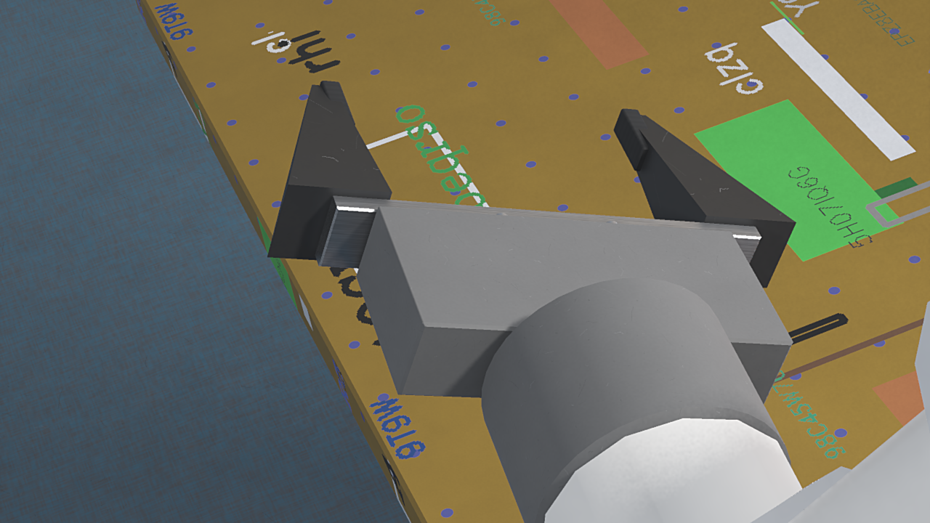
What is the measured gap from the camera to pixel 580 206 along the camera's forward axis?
1135 millimetres

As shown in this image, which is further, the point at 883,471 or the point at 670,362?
the point at 670,362

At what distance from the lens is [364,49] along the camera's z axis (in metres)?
1.277

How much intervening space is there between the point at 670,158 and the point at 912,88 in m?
0.512

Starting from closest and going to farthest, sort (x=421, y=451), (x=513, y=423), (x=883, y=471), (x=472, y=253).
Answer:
(x=883, y=471) < (x=513, y=423) < (x=472, y=253) < (x=421, y=451)

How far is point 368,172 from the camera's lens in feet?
2.057

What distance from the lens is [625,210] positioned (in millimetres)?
1126

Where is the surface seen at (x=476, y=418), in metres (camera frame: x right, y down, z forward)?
(0.005, 0.072, 1.027)

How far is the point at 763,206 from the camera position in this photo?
2.203 ft

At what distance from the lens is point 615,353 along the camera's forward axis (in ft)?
1.833

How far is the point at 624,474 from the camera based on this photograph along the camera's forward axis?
0.533 metres

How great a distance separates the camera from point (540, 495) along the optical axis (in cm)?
55.2

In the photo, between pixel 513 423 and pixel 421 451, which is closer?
pixel 513 423

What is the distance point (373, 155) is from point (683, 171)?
530 mm

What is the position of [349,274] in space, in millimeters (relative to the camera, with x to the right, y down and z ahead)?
(-57, 6, 1122)

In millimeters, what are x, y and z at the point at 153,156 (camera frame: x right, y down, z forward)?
(-373, -126, 2701)

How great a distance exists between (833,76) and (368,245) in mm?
615

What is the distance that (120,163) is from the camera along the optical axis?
8.862ft

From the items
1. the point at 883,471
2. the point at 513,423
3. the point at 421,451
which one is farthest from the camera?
the point at 421,451

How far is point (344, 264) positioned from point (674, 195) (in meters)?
0.111

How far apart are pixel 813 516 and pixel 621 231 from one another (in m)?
0.176

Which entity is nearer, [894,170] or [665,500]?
[665,500]

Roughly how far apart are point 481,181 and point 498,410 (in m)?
0.590
